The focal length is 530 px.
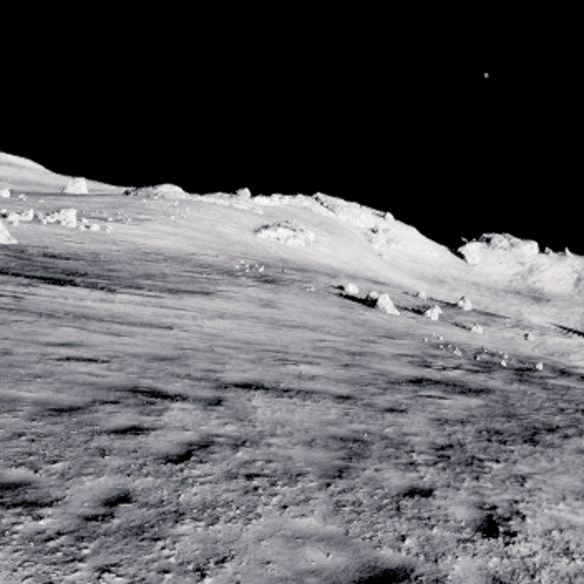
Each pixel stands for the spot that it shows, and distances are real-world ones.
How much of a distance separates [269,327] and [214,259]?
88.8 feet

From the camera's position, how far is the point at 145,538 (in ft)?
18.7

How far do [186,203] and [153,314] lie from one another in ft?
208

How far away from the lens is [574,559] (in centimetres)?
685

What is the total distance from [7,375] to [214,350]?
18.1 feet

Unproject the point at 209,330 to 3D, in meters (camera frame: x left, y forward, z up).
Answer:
(2.45, 17.24, -1.09)

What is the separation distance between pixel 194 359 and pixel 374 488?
654 centimetres

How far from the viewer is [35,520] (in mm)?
5726

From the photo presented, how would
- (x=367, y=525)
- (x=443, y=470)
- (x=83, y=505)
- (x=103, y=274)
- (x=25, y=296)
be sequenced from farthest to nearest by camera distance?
1. (x=103, y=274)
2. (x=25, y=296)
3. (x=443, y=470)
4. (x=367, y=525)
5. (x=83, y=505)

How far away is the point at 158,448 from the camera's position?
780 centimetres

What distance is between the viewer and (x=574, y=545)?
7.23 m

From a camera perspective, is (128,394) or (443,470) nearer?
(443,470)

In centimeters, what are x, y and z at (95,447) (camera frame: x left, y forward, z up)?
(246, 752, -191)

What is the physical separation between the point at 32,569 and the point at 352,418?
6.63m

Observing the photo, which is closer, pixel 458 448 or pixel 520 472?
pixel 520 472

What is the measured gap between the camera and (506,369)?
21.7 meters

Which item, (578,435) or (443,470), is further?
(578,435)

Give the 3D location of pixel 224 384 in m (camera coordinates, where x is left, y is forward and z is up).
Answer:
(1.31, 11.55, -1.80)

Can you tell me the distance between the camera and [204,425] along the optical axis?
8999mm

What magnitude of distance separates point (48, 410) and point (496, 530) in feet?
21.0

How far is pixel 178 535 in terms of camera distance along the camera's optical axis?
5.85m

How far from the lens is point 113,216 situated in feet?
192

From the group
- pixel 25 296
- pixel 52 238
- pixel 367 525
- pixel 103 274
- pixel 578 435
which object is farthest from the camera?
pixel 52 238
